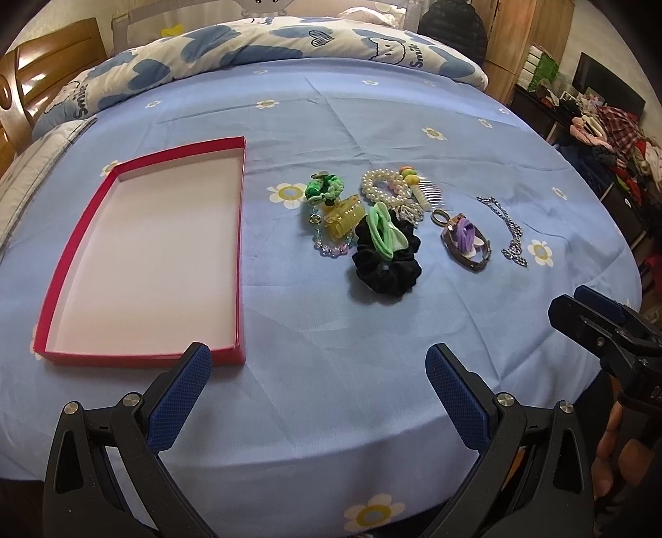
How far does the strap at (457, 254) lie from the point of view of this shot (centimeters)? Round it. Roughly 23cm.
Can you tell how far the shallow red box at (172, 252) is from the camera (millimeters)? About 212mm.
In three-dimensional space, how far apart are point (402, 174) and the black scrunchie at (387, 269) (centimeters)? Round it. Looks like 17cm.
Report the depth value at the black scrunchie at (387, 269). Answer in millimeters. About 190mm from the camera.
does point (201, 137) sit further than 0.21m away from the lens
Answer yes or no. yes
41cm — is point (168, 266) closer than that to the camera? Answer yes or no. yes
